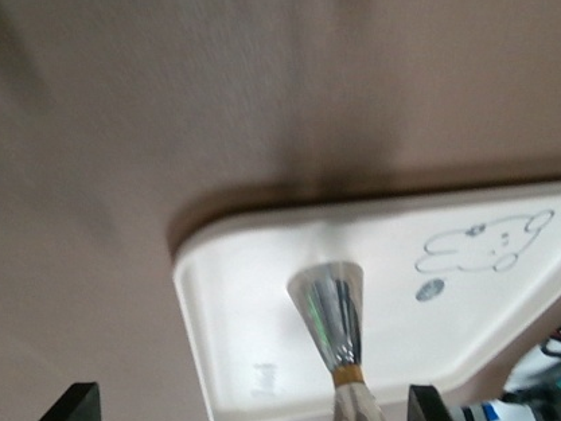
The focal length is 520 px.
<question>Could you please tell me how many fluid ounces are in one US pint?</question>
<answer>One US pint contains 16 US fluid ounces.</answer>
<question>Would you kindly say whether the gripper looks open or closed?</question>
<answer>The gripper appears to be open, with its two dark fingertips set well apart.</answer>
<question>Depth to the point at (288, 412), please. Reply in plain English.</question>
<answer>I'd estimate 454mm.</answer>
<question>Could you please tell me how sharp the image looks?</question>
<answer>Slightly soft and blurry.</answer>
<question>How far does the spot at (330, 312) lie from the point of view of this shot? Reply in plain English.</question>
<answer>Close to 254mm.</answer>
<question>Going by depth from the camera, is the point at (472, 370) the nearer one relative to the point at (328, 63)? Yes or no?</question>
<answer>no</answer>
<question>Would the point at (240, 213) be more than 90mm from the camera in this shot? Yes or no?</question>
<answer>yes</answer>
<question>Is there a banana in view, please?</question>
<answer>No, there isn't.</answer>
